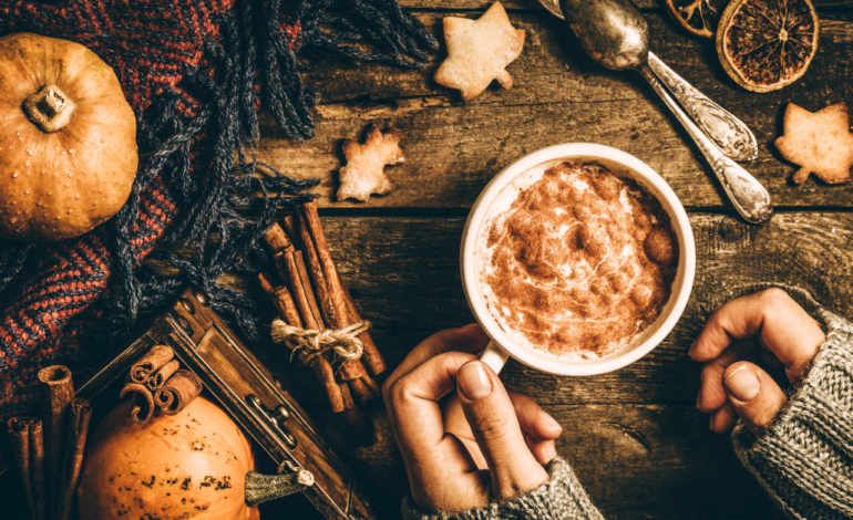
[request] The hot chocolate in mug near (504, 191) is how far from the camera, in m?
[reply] 0.25 m
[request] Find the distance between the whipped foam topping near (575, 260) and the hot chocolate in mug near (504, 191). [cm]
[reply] 4 cm
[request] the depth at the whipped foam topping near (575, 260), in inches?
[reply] 10 in
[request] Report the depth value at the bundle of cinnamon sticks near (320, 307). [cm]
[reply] 28 cm
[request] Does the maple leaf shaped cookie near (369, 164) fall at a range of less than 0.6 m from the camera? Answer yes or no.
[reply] yes
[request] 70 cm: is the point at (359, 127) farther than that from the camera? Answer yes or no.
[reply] no
